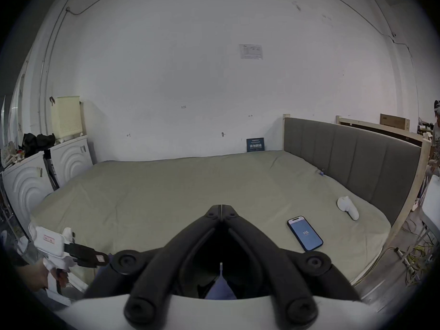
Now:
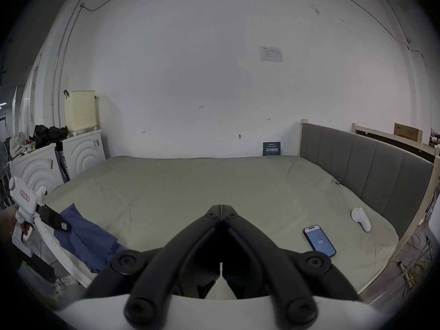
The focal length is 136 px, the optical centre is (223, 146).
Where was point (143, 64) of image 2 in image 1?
[125, 67]
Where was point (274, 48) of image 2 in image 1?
[254, 45]
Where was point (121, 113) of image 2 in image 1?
[106, 118]
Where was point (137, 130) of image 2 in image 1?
[122, 133]
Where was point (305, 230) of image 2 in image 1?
[289, 222]
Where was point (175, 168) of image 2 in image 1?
[160, 169]
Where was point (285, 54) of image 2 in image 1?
[266, 51]
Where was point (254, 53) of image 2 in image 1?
[234, 51]
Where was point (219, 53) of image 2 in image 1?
[199, 53]
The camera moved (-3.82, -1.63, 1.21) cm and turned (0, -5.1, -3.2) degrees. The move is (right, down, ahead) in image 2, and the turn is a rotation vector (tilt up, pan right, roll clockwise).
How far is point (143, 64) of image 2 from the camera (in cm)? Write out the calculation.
Same point in image 1: (125, 67)
Lens distortion: too large to triangulate
Estimated depth ≈ 109.8 cm
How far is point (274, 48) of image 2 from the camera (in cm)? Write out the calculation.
Same point in image 1: (254, 45)
Lens distortion: too large to triangulate
Estimated depth ≈ 103.0 cm
